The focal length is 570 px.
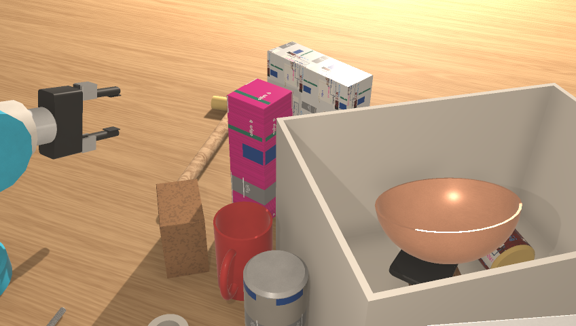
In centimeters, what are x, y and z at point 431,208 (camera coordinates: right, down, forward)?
(19.9, 6.3, 78.4)

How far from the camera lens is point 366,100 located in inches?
33.32

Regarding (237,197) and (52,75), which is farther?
(52,75)

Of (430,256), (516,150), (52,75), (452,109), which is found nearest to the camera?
(430,256)

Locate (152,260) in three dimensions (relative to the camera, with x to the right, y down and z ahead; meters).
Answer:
(-0.191, 0.138, 0.801)

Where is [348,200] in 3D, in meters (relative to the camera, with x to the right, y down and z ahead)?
(0.085, 0.052, 0.799)

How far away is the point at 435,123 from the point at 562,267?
29.6 cm

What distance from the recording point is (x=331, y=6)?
164.7cm

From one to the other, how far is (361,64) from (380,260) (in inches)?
25.54

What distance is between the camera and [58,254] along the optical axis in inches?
31.80

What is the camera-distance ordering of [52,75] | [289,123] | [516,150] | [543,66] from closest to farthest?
[289,123]
[516,150]
[52,75]
[543,66]

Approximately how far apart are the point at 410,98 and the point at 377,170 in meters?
0.466

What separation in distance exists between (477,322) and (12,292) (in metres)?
0.715

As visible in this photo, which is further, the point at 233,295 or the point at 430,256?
the point at 233,295

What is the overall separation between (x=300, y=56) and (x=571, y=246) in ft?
1.571

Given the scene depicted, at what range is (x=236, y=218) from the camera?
75.2cm

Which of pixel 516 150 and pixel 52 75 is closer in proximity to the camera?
pixel 516 150

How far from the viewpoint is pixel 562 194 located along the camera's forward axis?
2.607 feet

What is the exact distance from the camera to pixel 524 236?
850 mm

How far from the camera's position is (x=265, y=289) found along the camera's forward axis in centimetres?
61.5

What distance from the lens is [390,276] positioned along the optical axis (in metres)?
0.780

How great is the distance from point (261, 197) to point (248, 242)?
0.159 metres

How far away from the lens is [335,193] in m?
0.786
